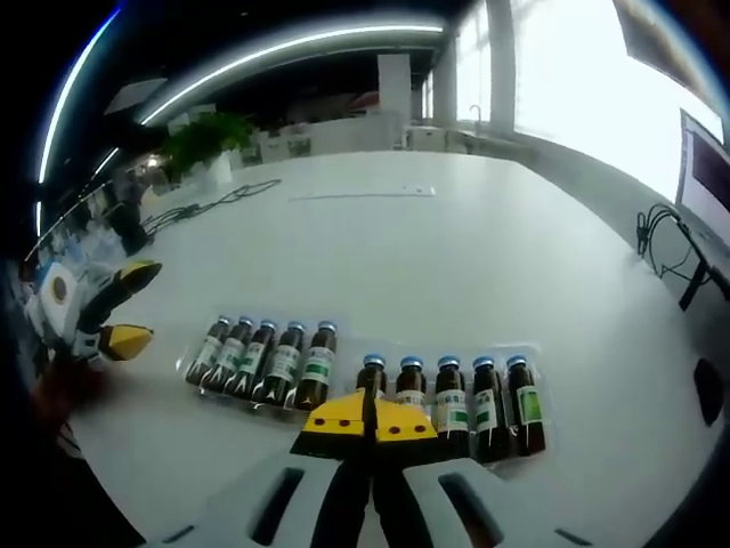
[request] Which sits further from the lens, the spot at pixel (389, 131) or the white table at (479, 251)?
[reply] spot at pixel (389, 131)
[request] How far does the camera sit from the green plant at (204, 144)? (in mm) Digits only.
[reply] 555
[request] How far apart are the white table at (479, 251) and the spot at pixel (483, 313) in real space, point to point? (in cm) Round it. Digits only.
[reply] 11
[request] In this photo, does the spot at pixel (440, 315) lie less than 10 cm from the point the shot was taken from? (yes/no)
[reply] No
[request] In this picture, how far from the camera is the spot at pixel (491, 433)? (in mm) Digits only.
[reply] 104
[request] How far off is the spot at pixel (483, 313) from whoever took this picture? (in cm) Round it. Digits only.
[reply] 20
